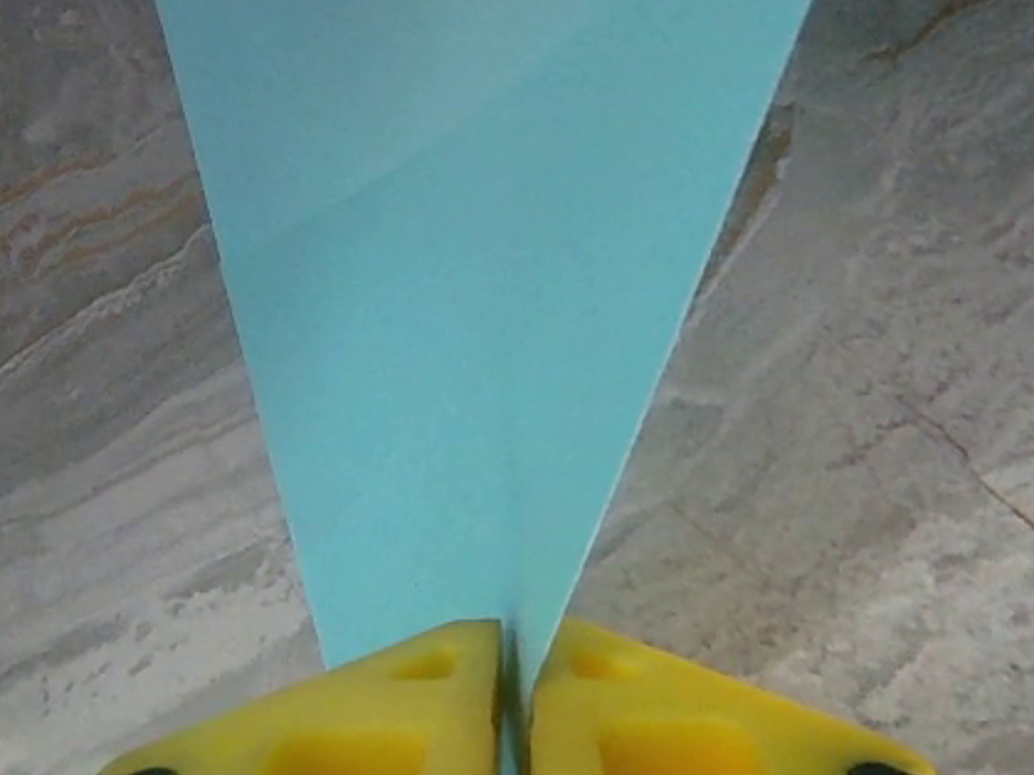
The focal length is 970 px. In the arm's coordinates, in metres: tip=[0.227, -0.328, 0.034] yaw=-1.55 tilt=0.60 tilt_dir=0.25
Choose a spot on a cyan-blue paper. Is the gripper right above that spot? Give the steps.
Cyan-blue paper: at (482, 109)
Where the gripper would land: (531, 637)
Gap right in the image ≈ -0.005 m
Gap up in the image ≈ 0.061 m
Image right, in the arm's axes = (cos(yaw), sin(yaw)) = (cos(-1.55), sin(-1.55)) = (0.021, -1.000)
Image up, in the arm's axes = (-sin(yaw), cos(yaw)) = (1.000, 0.021)
Move = gap right · image right + gap up · image up = -0.005 · (0.021, -1.000) + 0.061 · (1.000, 0.021) = (0.061, 0.006) m
Goal = tip + move = (0.227, -0.328) + (0.061, 0.006) = (0.288, -0.322) m
Distance to move = √(0.061² + 0.006²) = 0.061 m
Lined up (within 0.02 m)? 0.061 ≥ 0.02, so no
